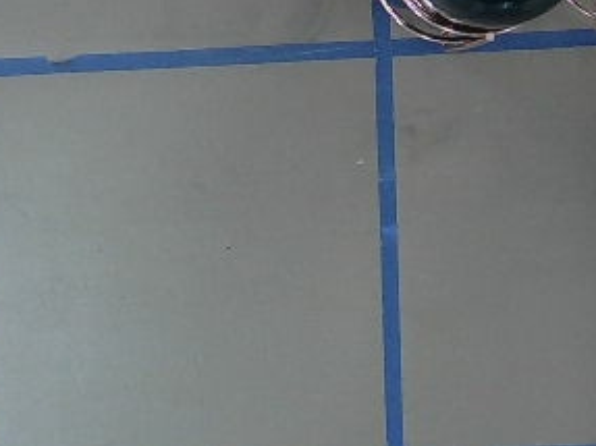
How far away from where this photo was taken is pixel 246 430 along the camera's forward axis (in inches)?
22.35

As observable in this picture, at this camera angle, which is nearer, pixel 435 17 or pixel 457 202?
pixel 435 17

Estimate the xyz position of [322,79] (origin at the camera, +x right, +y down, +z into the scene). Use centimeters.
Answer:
(1.4, -8.1, 54.0)

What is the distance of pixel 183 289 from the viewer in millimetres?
556

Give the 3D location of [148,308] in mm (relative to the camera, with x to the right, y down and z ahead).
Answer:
(-87, 49, 558)

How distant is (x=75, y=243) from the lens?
553mm

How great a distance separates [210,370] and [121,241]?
0.091 meters

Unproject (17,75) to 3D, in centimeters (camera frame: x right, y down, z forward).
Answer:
(-16.0, -8.4, 54.0)

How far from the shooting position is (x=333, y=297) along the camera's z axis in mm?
557

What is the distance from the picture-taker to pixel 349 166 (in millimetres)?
546

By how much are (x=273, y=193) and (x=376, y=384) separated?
0.415 feet

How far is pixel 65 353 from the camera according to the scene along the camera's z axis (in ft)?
1.842

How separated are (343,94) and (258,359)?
0.161 m

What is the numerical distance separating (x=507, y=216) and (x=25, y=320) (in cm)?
28.4

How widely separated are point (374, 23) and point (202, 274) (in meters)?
0.174

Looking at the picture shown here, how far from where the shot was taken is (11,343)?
561mm

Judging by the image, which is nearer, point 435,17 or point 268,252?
point 435,17

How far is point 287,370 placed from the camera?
0.563m

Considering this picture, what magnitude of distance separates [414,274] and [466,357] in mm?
57

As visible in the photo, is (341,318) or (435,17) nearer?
(435,17)

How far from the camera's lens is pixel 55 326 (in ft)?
1.835
